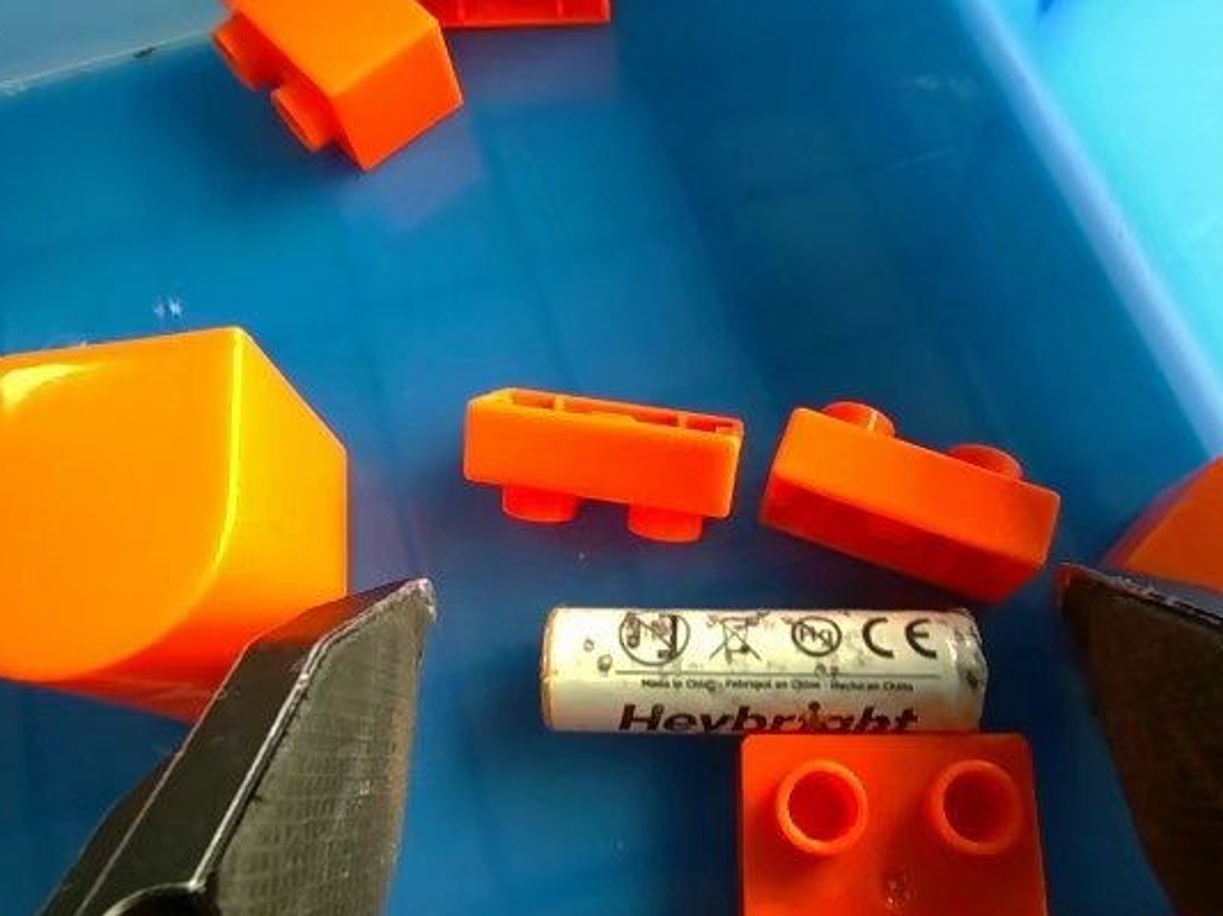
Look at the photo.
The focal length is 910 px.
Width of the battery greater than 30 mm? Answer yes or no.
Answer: no
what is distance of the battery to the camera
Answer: 96 mm
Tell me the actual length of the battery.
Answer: 47 mm
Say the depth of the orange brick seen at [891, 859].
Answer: 90 mm
